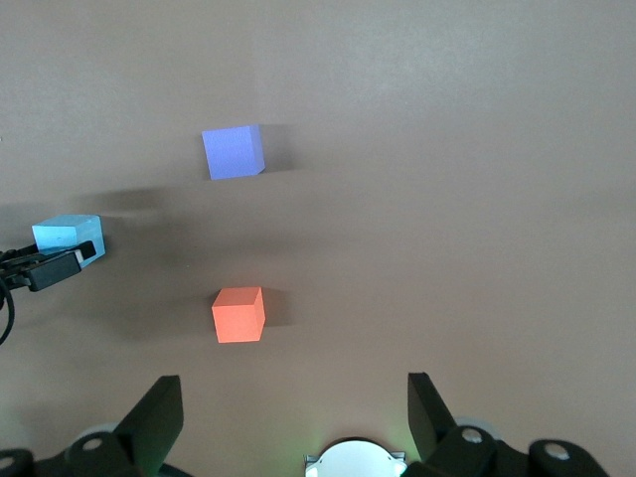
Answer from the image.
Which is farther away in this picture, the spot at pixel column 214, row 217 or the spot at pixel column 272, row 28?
The spot at pixel column 214, row 217, it's more distant.
